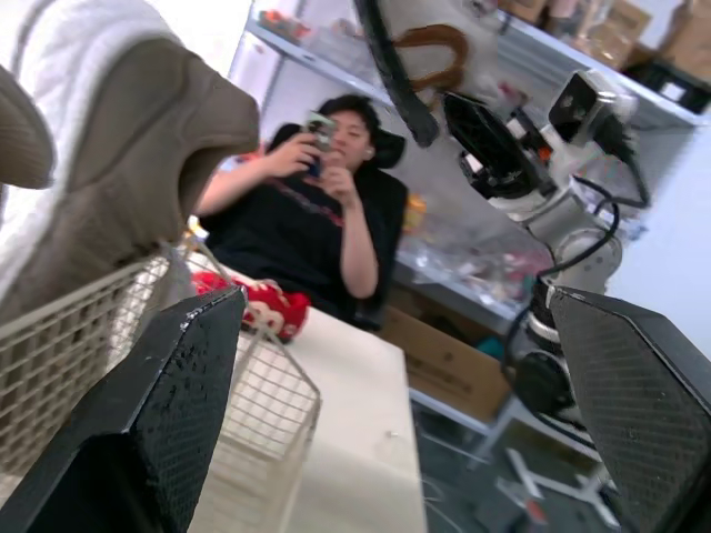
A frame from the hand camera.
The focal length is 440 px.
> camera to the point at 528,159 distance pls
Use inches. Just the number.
14.1
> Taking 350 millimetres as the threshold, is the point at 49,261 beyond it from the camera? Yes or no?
no
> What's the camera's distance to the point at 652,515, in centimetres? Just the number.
6.7
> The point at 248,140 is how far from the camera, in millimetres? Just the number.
244
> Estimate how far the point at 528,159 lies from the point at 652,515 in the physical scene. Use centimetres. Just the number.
33.1
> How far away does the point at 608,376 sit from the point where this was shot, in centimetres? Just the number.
7.9
